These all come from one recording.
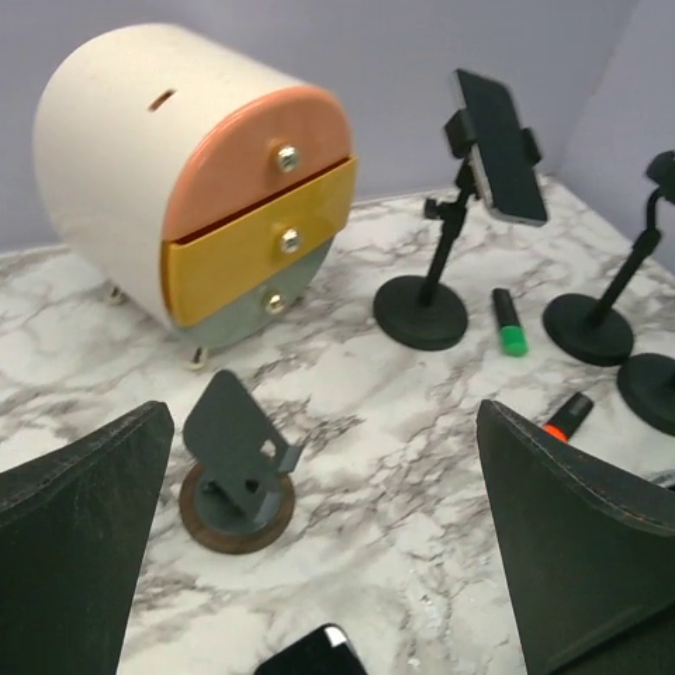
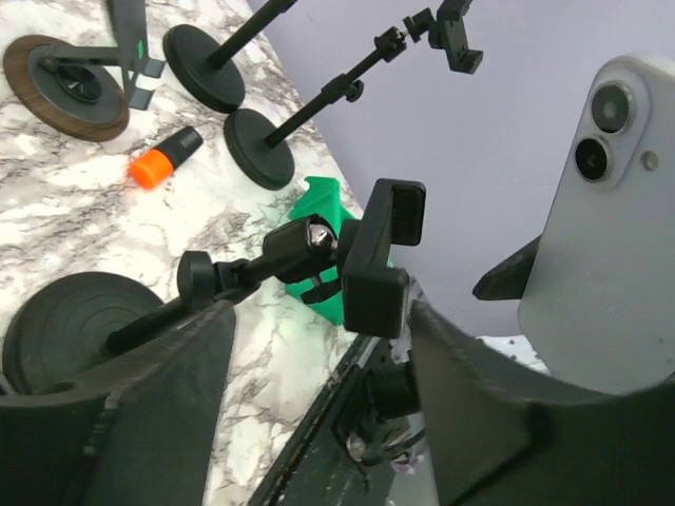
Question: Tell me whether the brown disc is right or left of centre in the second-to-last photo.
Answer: left

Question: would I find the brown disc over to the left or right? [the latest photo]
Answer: left

